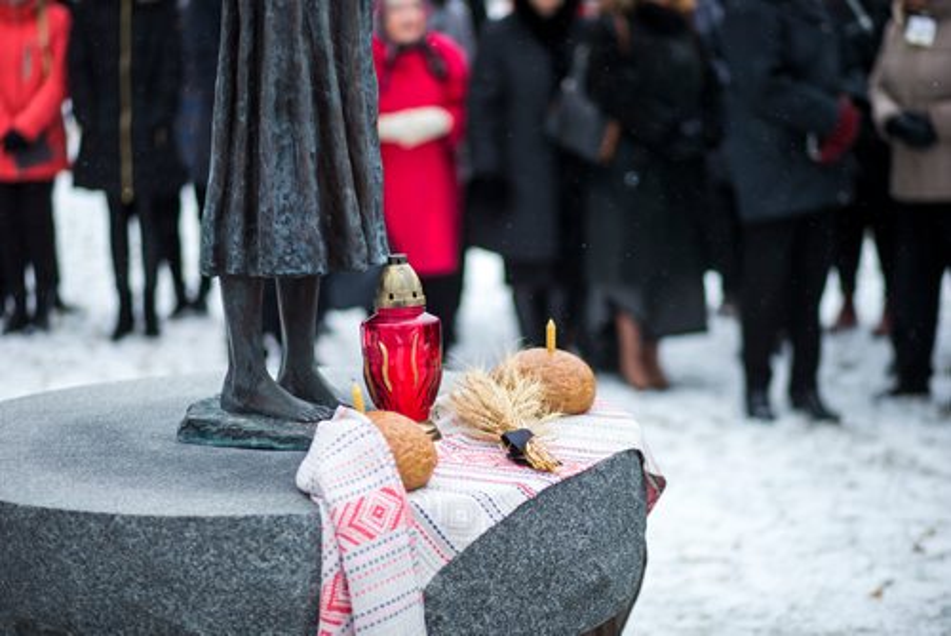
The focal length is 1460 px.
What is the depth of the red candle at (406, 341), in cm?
305.3
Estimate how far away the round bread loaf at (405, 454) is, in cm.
273.4
